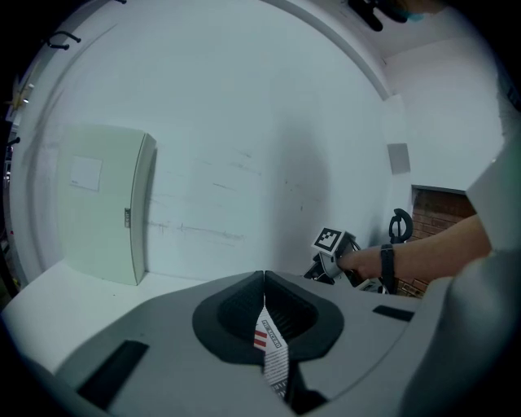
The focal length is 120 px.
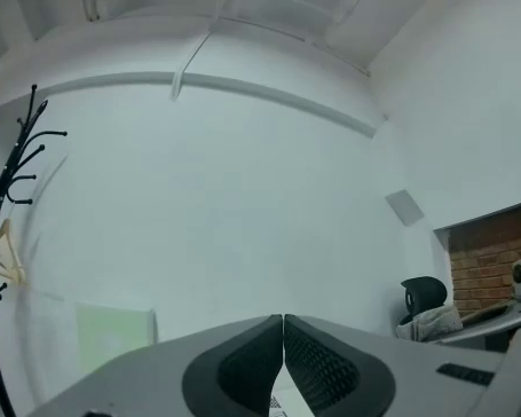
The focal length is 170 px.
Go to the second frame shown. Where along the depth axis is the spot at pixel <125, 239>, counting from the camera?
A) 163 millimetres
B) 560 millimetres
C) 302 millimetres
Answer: B
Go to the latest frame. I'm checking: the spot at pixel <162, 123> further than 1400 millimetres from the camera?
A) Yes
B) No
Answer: B
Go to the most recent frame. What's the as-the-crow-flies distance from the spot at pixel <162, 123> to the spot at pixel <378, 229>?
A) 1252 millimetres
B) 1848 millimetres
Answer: A
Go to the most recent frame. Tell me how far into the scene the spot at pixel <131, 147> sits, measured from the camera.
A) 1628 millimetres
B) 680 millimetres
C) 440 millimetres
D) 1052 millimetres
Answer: B
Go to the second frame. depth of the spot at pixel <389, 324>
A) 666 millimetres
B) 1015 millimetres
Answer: A
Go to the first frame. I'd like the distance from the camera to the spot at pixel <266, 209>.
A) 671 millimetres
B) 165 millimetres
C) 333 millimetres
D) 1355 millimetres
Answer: C
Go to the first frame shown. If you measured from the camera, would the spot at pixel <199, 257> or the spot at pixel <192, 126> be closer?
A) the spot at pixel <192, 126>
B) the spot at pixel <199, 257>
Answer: A
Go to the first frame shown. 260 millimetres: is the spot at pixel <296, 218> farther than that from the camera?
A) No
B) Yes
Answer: B
